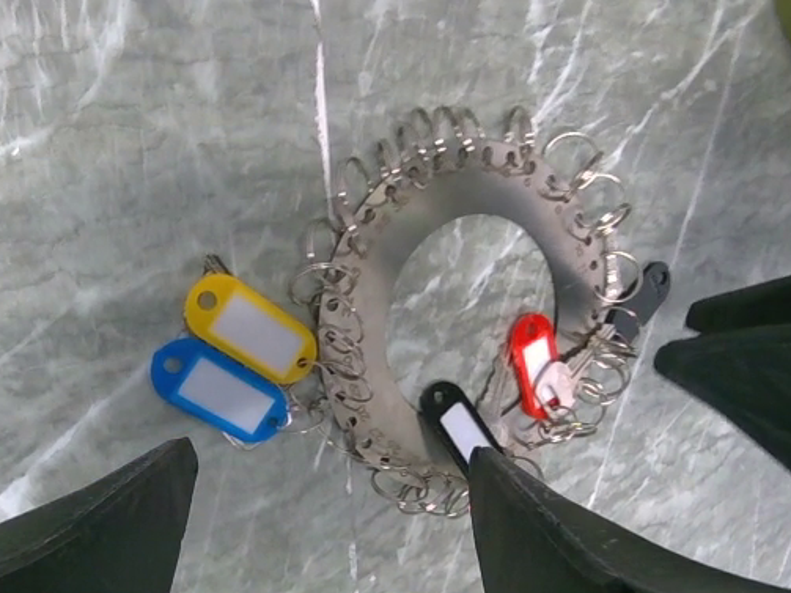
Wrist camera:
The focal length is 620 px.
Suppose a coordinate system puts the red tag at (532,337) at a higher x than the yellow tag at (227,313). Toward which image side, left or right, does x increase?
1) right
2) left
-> 1)
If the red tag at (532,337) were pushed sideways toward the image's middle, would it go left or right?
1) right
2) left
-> 2)
